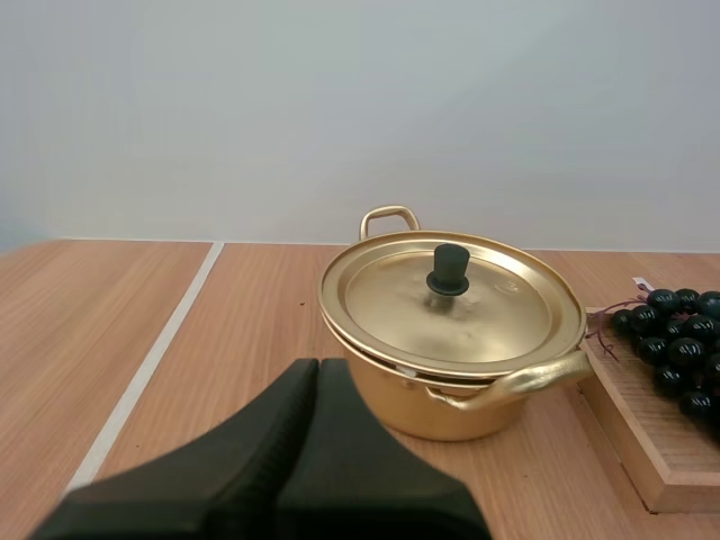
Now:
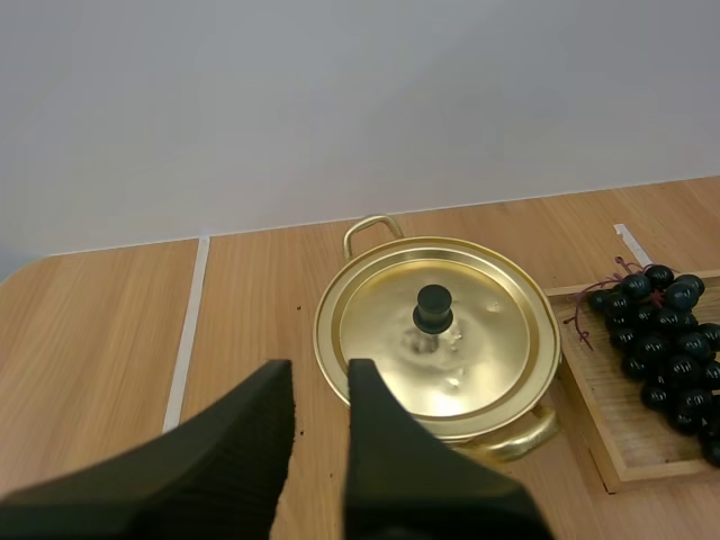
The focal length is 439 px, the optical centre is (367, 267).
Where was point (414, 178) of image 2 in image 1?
[434, 209]
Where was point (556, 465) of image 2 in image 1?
[582, 475]
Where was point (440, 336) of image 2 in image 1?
[455, 298]
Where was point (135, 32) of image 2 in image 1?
[209, 25]
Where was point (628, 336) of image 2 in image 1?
[658, 346]
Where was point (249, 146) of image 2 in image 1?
[283, 150]
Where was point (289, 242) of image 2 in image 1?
[302, 255]
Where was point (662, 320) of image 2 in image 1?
[695, 325]
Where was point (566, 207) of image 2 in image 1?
[582, 260]
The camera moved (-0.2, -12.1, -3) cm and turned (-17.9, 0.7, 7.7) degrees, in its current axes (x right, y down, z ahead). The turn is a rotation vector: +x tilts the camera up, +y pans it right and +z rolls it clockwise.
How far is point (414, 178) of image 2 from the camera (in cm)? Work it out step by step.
Match in image 1: (434, 209)
Lens distortion: small
Corrected for the turn = (434, 209) rotated by (17.9, -0.7, -7.7) degrees = (416, 50)
Parallax in y = 50 - 178 = -128 px
Pixels from centre = 50 - 267 = -217 px
Depth = (focal length · move down - pixels from centre · move ahead) / parallax = (439 · (-12.1) - (-217) · (-3)) / (-128) = (-5311.9 - 651) / (-128) = -5962.9 / (-128) = 46.6 cm
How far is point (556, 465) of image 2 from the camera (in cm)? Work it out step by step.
Match in image 1: (582, 475)
Lens distortion: small
Corrected for the turn = (582, 475) rotated by (17.9, -0.7, -7.7) degrees = (574, 297)
Parallax in y = 297 - 465 = -168 px
Pixels from centre = 297 - 267 = 30 px
Depth = (focal length · move down - pixels from centre · move ahead) / parallax = (439 · (-12.1) - 30 · (-3)) / (-168) = (-5311.9 - (-90)) / (-168) = -5221.9 / (-168) = 31.1 cm
